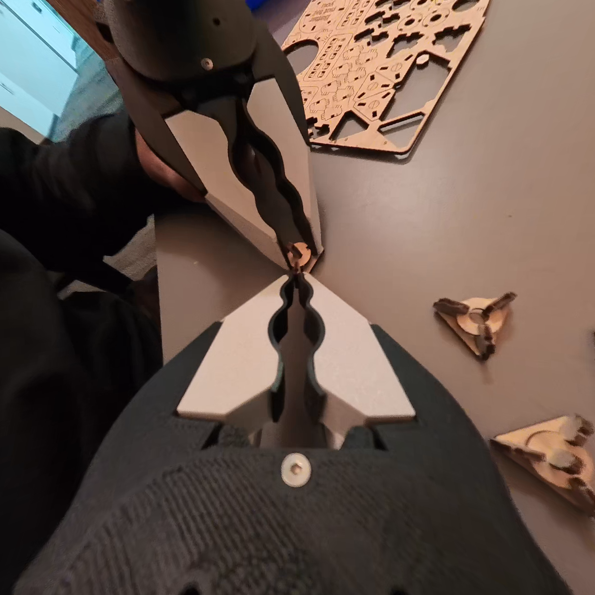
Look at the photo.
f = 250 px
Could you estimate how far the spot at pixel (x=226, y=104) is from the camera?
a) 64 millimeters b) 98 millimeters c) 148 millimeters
c) 148 millimeters
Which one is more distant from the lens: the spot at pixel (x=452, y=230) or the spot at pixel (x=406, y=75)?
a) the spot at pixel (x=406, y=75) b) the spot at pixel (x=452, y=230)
a) the spot at pixel (x=406, y=75)
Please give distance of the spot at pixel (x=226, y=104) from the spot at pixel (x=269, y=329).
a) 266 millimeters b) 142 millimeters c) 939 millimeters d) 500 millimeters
b) 142 millimeters
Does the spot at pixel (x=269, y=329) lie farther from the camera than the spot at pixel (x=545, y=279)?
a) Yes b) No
b) No
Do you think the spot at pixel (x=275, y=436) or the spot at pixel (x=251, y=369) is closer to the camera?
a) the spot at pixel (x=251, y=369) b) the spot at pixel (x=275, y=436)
a) the spot at pixel (x=251, y=369)
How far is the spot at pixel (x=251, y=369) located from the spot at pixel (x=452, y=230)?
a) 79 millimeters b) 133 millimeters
b) 133 millimeters
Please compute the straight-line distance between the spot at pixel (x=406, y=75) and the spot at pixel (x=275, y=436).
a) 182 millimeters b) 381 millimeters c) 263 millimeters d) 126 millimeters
c) 263 millimeters
